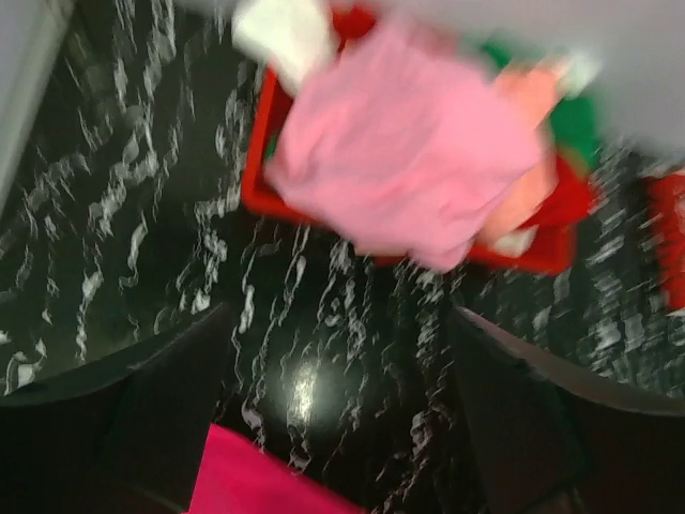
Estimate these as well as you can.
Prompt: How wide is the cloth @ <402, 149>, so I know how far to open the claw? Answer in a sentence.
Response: I'd estimate 29.4 cm.

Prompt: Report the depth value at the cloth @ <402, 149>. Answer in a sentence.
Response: I'd estimate 51.0 cm.

